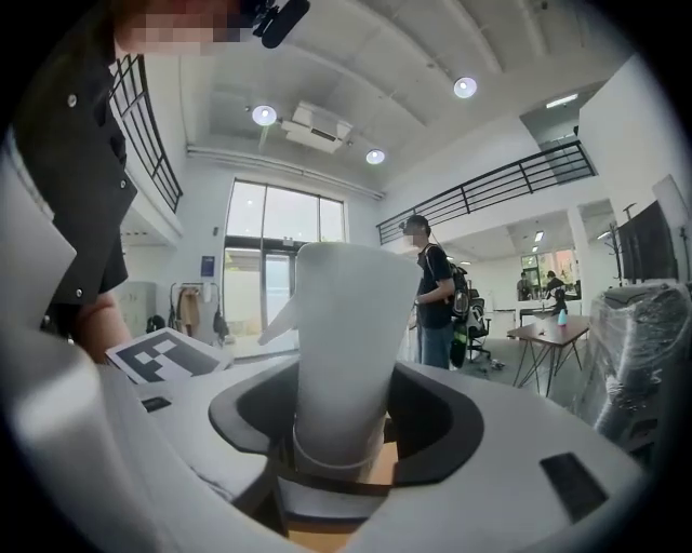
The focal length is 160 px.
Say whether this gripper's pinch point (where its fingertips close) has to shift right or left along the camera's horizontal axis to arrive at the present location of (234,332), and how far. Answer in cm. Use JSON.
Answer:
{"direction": "left", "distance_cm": 346.8}

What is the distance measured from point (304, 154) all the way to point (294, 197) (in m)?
1.769

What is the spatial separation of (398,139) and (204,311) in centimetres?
910.0

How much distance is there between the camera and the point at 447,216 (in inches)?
193.33

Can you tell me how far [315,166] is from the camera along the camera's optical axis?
5.764m

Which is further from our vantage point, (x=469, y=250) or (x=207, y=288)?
(x=469, y=250)

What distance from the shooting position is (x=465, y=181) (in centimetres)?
420.4

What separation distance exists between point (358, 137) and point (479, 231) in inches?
219.15

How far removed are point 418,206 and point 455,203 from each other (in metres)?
1.478

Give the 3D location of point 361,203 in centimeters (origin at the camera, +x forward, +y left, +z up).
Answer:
(745.7, -79.6, 344.4)

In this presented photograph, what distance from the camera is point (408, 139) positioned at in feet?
17.377

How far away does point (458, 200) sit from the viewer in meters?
4.462

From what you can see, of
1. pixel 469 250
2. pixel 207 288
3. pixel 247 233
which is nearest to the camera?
pixel 207 288

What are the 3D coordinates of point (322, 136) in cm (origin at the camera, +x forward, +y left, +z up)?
(391.8, 65.6, 406.6)

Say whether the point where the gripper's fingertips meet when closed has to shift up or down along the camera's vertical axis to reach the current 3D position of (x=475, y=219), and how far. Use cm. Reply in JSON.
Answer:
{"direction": "up", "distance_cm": 173.6}

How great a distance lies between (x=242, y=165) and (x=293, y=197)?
2.241m

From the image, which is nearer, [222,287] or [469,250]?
[222,287]

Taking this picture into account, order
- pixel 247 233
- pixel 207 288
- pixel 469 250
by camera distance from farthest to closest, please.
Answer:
pixel 469 250
pixel 247 233
pixel 207 288

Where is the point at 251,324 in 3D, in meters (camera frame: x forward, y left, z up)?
(4.740, 3.031, -1.608)

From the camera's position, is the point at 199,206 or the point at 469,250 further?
the point at 469,250

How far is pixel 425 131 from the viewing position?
4711mm

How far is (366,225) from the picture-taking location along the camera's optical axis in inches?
290.74

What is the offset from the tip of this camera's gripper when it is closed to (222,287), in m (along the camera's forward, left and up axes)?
(4.121, 3.690, -0.335)

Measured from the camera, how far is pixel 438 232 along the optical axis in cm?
513.7

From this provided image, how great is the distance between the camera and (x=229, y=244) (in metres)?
4.584

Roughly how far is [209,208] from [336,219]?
4938 millimetres

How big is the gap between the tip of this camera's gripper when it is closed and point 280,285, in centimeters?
583.5
